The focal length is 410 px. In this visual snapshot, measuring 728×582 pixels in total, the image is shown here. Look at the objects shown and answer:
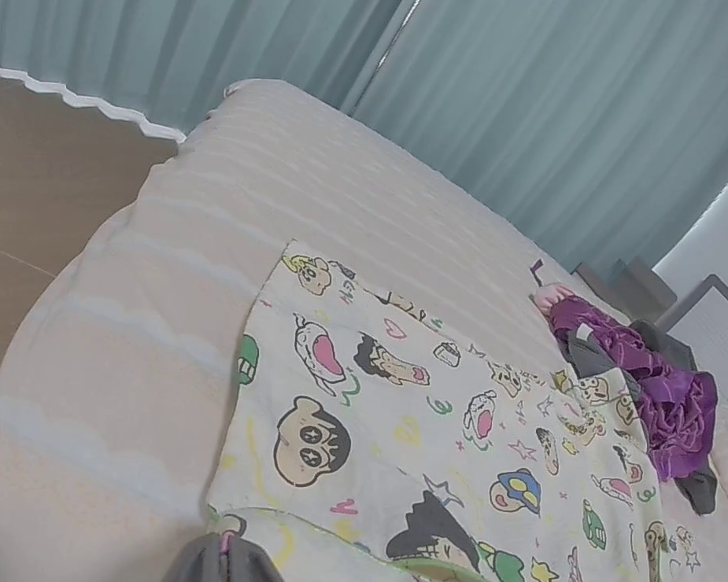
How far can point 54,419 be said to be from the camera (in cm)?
12.1

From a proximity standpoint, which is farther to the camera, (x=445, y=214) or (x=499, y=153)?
(x=499, y=153)

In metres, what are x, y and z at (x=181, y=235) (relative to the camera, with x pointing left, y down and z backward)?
(0.125, -0.041, -0.266)

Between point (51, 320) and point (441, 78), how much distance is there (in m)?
1.614

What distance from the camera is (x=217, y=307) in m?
0.224

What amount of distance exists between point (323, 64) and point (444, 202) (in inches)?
33.29

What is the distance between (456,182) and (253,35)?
96.2cm

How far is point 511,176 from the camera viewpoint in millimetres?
1745

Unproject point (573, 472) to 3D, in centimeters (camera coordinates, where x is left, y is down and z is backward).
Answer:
(-19.8, 15.4, -35.0)

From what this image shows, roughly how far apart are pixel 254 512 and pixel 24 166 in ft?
3.969

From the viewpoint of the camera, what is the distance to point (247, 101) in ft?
2.431

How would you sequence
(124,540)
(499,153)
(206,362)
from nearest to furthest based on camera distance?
(124,540)
(206,362)
(499,153)

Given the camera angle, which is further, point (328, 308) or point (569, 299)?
point (569, 299)

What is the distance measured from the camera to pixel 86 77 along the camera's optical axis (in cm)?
130.4

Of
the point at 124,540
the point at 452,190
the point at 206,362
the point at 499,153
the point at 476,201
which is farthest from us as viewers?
the point at 499,153

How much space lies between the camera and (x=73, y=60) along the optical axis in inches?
49.12

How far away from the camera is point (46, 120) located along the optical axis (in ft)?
3.578

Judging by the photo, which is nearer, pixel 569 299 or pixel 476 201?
pixel 569 299

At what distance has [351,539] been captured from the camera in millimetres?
155

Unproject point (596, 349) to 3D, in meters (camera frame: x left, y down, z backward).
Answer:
(-0.347, 0.077, -0.596)

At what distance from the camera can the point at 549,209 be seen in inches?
73.38

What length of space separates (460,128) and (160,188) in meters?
1.501

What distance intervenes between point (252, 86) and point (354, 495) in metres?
1.022
